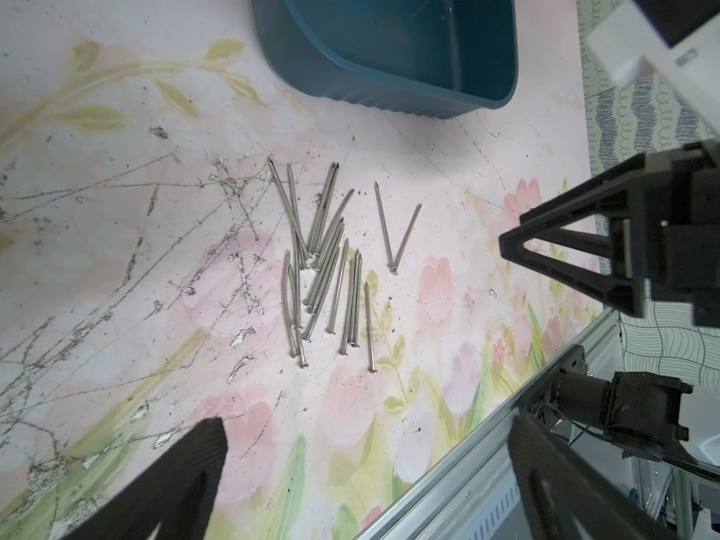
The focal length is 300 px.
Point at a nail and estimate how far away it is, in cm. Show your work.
Location: (395, 265)
Edges: (392, 273), (418, 203)
Size in pixels = √((418 - 392)² + (273 - 203)²) = 75 px
Real size ≈ 7.4 cm
Depth = focal length × real size / size in pixels = 300 × 7.4 / 75 = 29.6 cm
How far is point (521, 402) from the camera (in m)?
0.409
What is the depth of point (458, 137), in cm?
34.4
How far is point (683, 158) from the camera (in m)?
0.139
